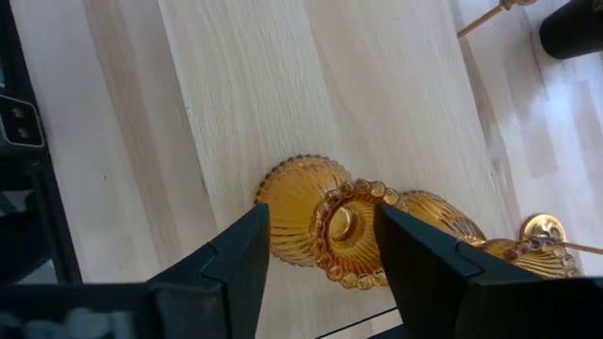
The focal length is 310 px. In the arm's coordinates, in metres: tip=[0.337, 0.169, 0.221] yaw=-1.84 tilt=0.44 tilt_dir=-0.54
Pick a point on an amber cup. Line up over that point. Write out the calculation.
Amber cup: pixel (344, 232)
Going straight down, the gripper lands at: (305, 207)
Offset right in the picture: about 0.015 m
Offset up in the picture: about -0.010 m
Picture right, in the arm's axes = (cos(yaw), sin(yaw)) = (cos(-1.84), sin(-1.84)) = (-0.266, -0.964)
Picture up, in the arm's axes = (-sin(yaw), cos(yaw)) = (0.964, -0.266)
Move = offset right * picture right + offset up * picture up = 0.015 * (-0.266, -0.964) + (-0.010) * (0.964, -0.266) = (-0.014, -0.012) m
Target = tip + move = (0.337, 0.169) + (-0.014, -0.012) = (0.323, 0.157) m
Distance to move = sqrt((-0.014)^2 + (-0.012)^2) = 0.018 m
Lined up already (within 0.02 m)? 0.018 < 0.02, so yes
